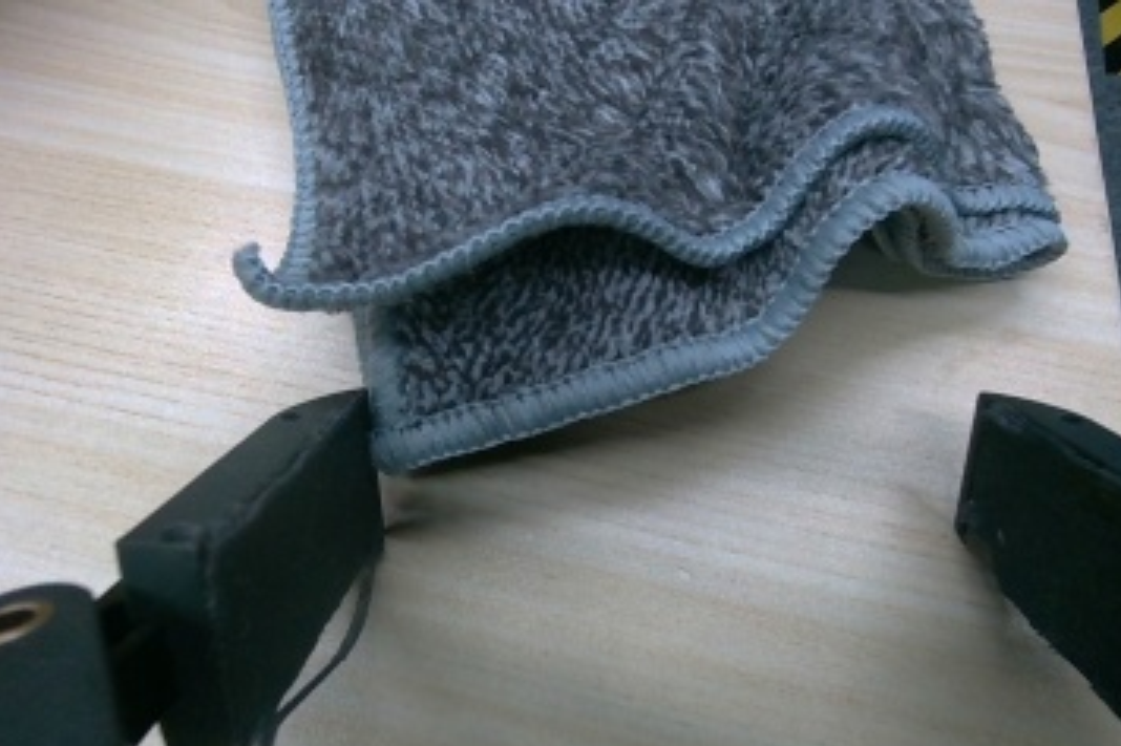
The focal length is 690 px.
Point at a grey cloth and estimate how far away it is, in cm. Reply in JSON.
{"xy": [637, 206], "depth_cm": 7.8}
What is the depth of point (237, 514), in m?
0.060
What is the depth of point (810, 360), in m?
0.116
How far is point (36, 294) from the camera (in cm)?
12.1
